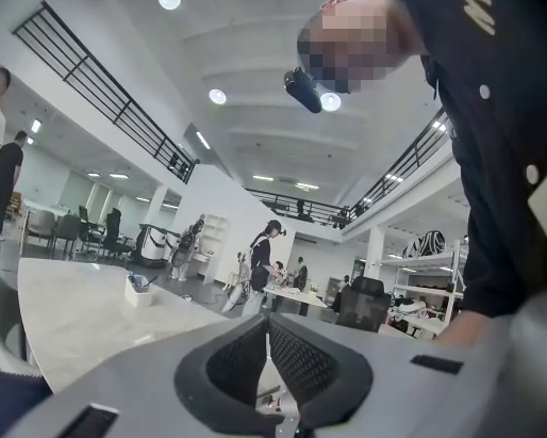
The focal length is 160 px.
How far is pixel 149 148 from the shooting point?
3.604 meters

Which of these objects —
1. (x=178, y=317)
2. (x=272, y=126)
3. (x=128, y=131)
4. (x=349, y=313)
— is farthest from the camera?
(x=272, y=126)

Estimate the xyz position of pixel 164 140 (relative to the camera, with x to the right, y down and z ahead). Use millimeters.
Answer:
(-3068, -2317, 3807)

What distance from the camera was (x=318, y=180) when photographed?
26.428 ft

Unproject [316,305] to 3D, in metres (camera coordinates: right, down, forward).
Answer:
(0.464, 0.901, 1.530)

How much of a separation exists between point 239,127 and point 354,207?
550.6cm

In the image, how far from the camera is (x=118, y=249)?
2426 mm

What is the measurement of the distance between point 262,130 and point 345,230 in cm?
495.3

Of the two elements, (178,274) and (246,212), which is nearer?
(178,274)

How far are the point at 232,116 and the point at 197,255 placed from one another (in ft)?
17.764

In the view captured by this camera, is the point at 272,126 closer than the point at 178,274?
No

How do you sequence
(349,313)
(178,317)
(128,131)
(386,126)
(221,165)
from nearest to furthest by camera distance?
(178,317) < (349,313) < (128,131) < (386,126) < (221,165)

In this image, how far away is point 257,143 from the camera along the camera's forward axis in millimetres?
6824

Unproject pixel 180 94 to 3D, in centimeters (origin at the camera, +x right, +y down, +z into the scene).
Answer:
(-276.3, -388.6, 382.1)

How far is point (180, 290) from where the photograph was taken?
104.62 inches

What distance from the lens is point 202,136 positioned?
5542 mm

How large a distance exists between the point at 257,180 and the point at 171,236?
657.5cm

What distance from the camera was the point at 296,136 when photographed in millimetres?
5996

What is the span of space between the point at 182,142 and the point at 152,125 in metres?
3.397

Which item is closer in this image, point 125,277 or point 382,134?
point 125,277

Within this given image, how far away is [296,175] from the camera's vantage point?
8.206 m

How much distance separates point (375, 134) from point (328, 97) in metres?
2.692

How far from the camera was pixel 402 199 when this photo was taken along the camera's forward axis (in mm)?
2382
